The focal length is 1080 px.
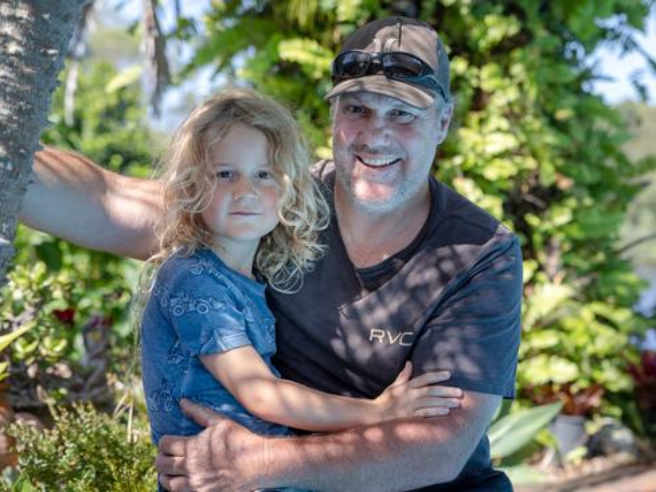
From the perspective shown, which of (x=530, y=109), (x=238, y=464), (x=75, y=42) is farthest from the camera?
(x=75, y=42)

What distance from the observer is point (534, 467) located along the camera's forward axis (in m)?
6.90

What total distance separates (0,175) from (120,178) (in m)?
0.98

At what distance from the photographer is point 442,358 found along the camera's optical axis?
288 cm

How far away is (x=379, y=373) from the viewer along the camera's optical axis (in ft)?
10.0

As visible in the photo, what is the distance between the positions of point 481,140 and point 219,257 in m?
3.70

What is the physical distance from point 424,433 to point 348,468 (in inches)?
8.4

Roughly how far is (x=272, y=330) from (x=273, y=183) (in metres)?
0.42

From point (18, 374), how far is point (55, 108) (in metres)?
7.81

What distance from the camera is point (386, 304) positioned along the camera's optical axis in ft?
10.1

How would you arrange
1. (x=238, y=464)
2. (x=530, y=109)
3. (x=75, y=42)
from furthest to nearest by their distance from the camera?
(x=75, y=42)
(x=530, y=109)
(x=238, y=464)

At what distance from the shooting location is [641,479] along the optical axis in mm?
6630

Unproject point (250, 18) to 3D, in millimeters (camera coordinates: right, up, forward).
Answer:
(-459, 1352, 6413)

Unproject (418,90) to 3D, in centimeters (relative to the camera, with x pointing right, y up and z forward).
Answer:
(26, 45, 316)

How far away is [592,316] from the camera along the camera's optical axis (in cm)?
663

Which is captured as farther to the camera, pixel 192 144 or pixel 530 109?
pixel 530 109

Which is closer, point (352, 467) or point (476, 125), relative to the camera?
point (352, 467)

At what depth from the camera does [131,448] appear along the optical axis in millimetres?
3549

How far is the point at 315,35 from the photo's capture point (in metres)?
6.32

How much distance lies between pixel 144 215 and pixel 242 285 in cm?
53

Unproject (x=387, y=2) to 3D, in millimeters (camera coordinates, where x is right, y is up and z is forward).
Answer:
(345, 1409, 6243)

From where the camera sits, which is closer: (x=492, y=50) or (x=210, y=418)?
(x=210, y=418)

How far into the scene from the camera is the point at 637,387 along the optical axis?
7.19 metres
